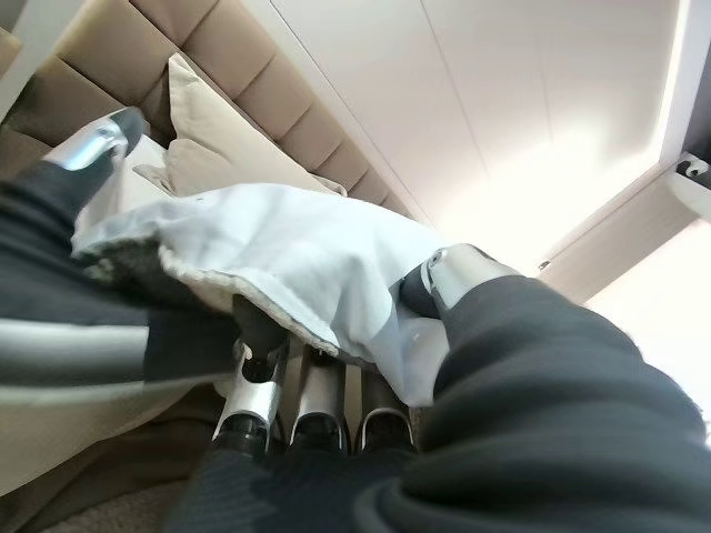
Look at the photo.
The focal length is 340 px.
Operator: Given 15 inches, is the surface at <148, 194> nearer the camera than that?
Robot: no
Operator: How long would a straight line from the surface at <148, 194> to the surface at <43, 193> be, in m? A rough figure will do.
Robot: roughly 0.57 metres
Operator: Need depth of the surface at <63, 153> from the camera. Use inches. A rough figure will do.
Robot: roughly 6 inches
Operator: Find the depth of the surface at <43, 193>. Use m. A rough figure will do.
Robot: roughly 0.13 metres
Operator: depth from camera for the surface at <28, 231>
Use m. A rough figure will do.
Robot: roughly 0.13 metres
